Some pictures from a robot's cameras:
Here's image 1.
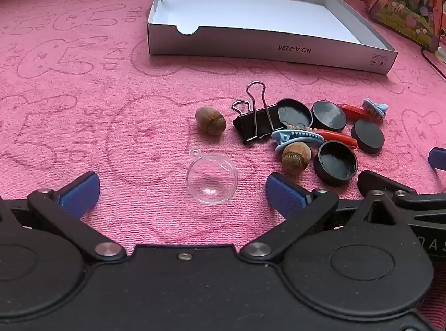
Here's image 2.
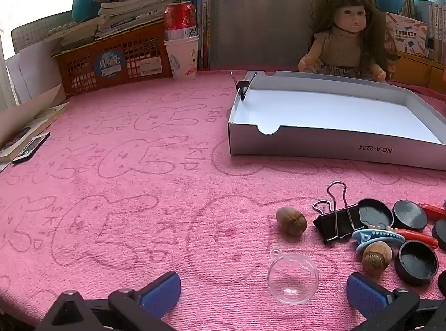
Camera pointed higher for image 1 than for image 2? No
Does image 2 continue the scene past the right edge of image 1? No
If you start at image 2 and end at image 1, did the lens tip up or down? Down
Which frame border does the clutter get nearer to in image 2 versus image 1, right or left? Right
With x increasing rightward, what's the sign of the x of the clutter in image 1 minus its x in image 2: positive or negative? Negative
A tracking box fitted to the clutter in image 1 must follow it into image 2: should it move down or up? Down
